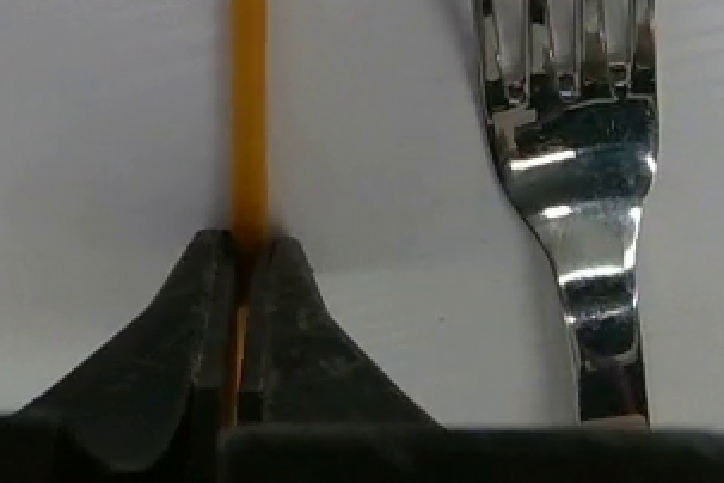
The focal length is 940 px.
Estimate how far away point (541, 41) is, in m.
0.127
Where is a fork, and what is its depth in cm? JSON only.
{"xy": [572, 125], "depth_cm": 13.2}
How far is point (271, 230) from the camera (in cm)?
14.8
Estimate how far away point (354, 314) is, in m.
0.154
